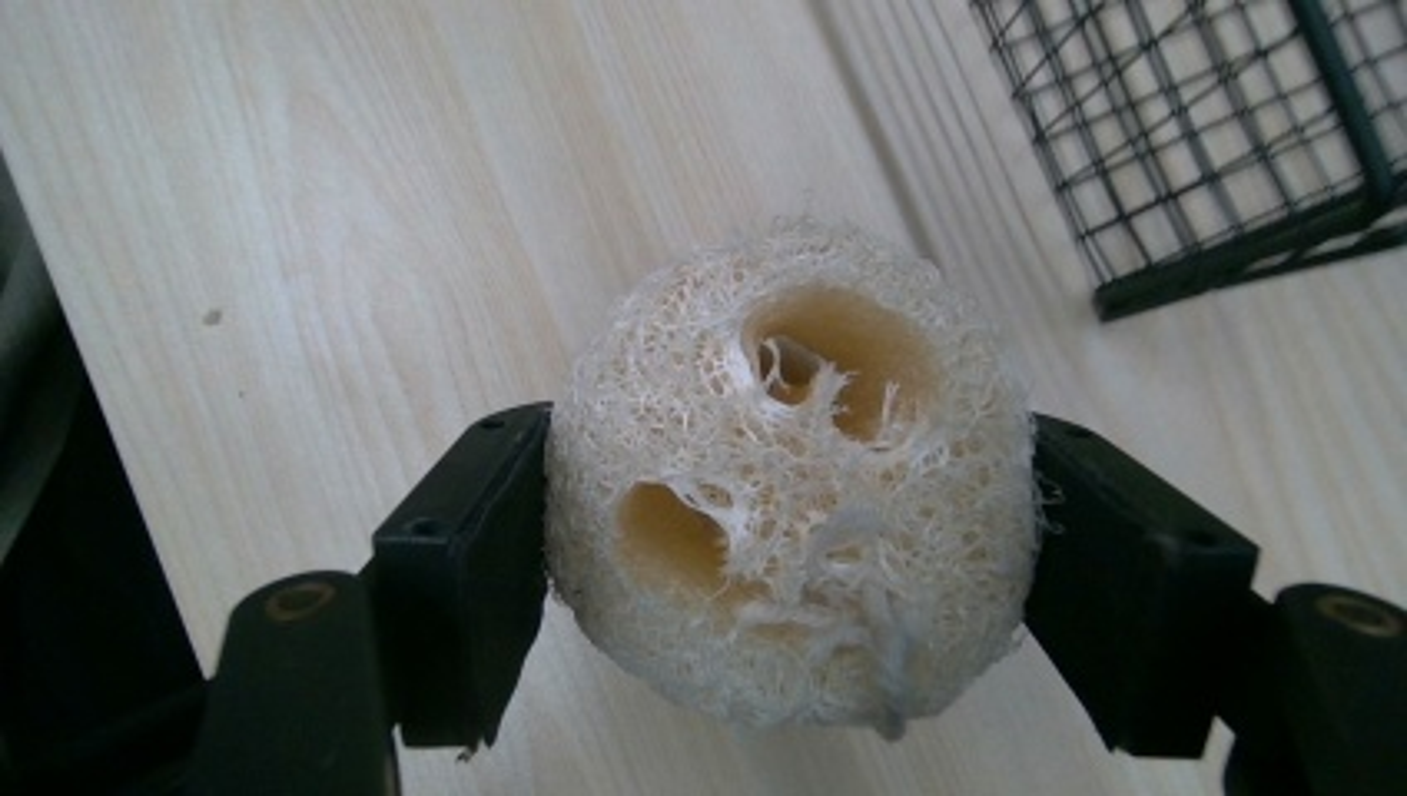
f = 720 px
Q1. Would a 4 in slot accommodate the loofah widthwise? Reply YES or NO.
A1. YES

